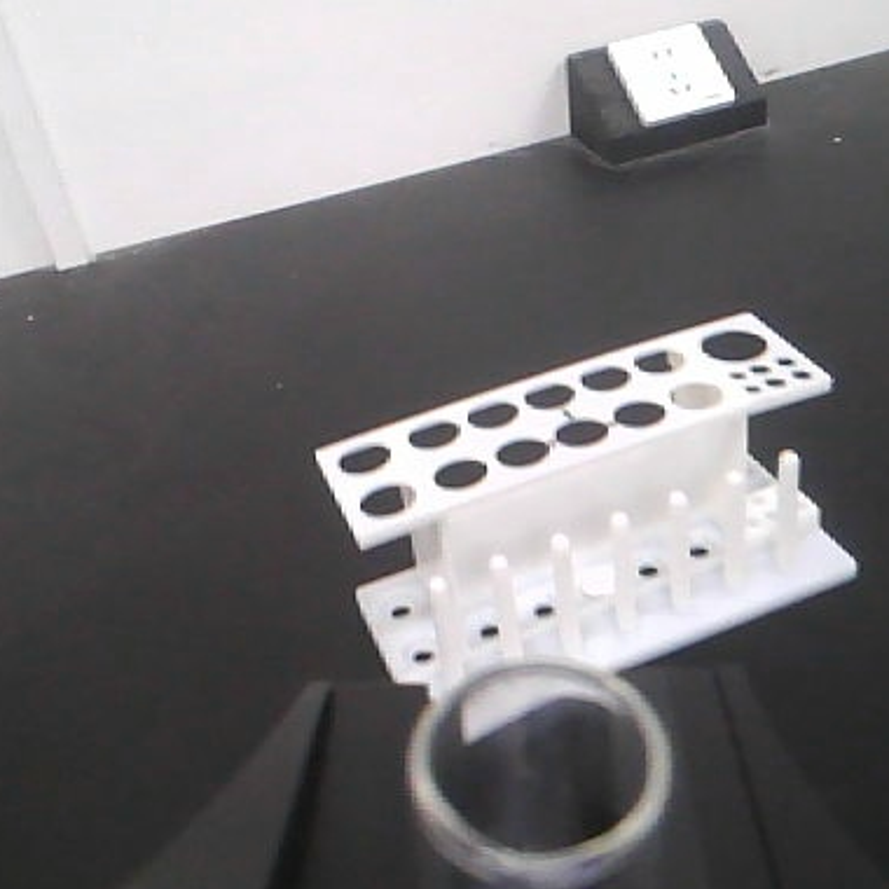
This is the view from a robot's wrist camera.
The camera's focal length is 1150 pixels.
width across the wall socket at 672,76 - 8.5cm
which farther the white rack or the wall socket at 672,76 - the wall socket
